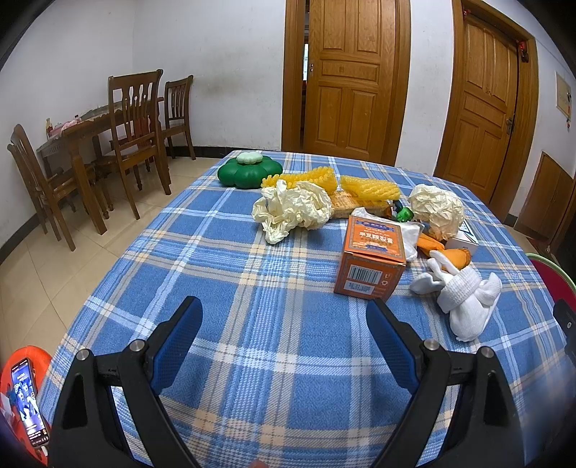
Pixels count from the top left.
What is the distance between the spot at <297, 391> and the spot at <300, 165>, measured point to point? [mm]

I'd say 351 mm.

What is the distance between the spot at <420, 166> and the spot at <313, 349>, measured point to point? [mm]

I'd say 1856 mm.

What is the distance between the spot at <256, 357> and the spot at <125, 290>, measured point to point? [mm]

I'd say 127 mm.

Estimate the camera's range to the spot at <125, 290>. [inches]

Looks like 5.9 in.

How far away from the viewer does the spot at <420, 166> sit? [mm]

It's about 1489 mm away.

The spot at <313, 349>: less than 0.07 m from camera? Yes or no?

no

